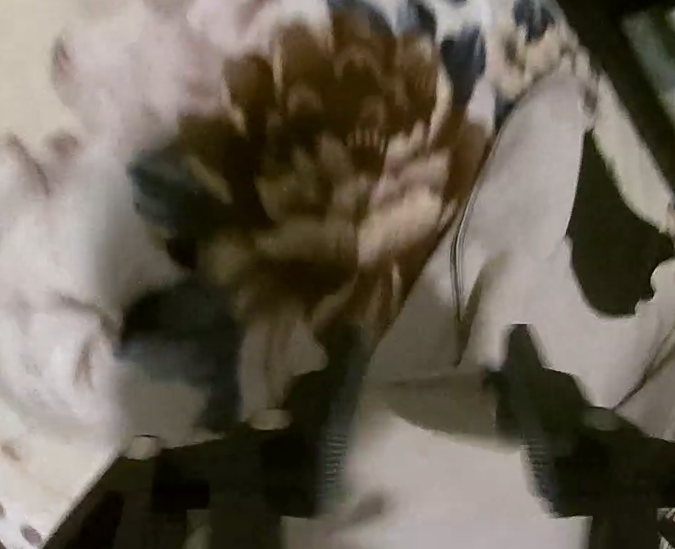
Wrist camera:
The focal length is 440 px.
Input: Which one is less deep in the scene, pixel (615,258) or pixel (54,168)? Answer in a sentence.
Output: For pixel (615,258) versus pixel (54,168), closer to the camera is pixel (54,168).
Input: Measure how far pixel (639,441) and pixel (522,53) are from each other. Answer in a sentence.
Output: The estimated distance from pixel (522,53) to pixel (639,441) is 23.1 centimeters.
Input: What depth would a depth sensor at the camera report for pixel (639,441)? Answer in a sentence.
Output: The photo places pixel (639,441) at a depth of 6.2 centimeters.
